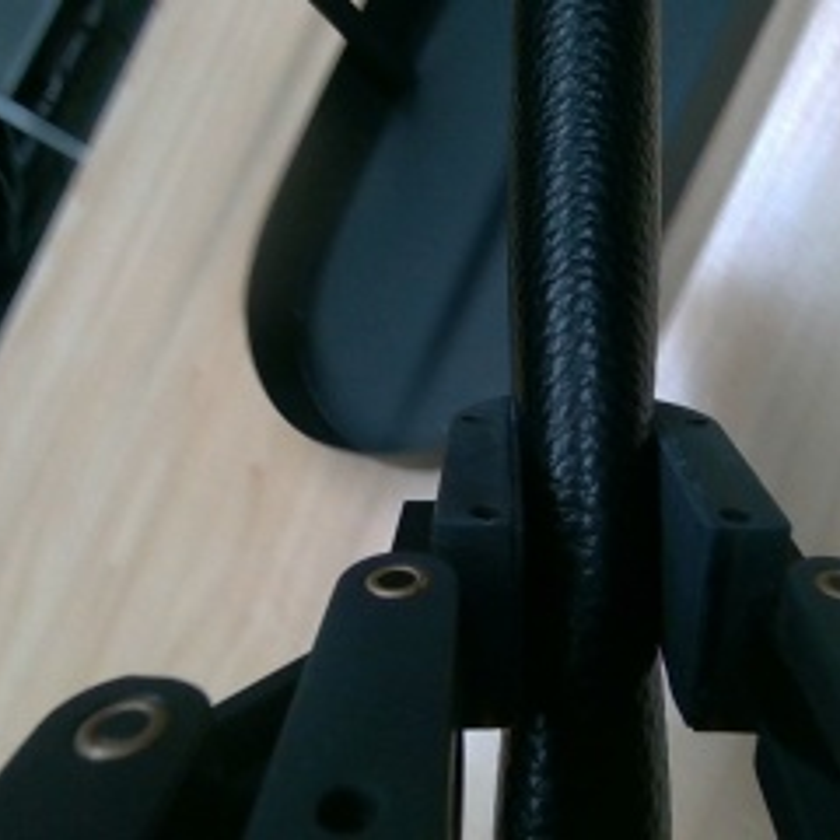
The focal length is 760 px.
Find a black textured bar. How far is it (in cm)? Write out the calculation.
Location: (582, 757)
Endpoints: (519, 418), (649, 418)
Span in the image = 649 - 519 = 130 px
Physical span ≈ 1.6 cm
Depth = focal length * physical span / span in the image = 760 * 1.6 / 130 = 9.4 cm
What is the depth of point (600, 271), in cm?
9.6
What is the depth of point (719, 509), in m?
0.079
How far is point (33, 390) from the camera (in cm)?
41.1
